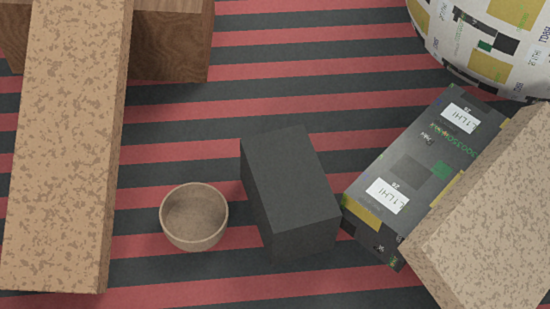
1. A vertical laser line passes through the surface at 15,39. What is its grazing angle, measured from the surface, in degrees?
0
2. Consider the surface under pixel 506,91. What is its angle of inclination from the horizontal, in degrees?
67
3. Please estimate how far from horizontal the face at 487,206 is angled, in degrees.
34
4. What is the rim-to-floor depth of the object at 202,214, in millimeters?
13
